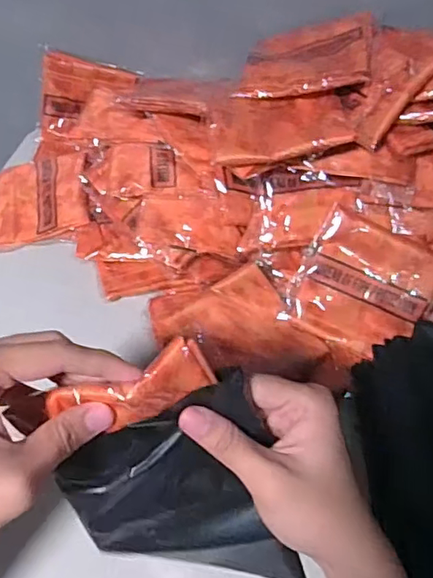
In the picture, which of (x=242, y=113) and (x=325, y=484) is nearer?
(x=325, y=484)

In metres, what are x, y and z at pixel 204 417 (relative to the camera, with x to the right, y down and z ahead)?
(-0.007, 0.071, 0.301)

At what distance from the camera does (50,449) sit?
0.256m

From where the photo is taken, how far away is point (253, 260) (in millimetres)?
556

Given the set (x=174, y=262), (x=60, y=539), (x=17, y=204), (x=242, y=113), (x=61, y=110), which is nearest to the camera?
(x=60, y=539)

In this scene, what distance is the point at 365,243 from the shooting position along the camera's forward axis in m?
0.523

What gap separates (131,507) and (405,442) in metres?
0.261

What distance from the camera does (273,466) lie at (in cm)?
29.8

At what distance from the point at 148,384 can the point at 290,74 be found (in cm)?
36.3

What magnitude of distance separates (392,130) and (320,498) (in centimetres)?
35.3

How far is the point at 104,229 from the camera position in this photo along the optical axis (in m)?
0.579

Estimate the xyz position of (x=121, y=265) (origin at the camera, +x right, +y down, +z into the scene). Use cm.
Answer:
(-10.5, -2.6, 57.3)

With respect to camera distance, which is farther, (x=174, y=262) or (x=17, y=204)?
(x=17, y=204)

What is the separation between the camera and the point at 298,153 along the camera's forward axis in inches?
19.18

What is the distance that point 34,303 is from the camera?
0.545 m

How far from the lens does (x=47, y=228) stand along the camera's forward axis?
1.943ft

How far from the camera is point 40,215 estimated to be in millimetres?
601

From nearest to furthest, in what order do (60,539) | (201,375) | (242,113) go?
(201,375)
(60,539)
(242,113)

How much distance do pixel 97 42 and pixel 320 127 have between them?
827 millimetres

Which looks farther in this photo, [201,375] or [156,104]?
[156,104]

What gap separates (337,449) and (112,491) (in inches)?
5.25

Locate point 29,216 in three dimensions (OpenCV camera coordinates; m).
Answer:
(-0.219, -0.085, 0.601)

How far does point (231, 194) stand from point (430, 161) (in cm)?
19.5
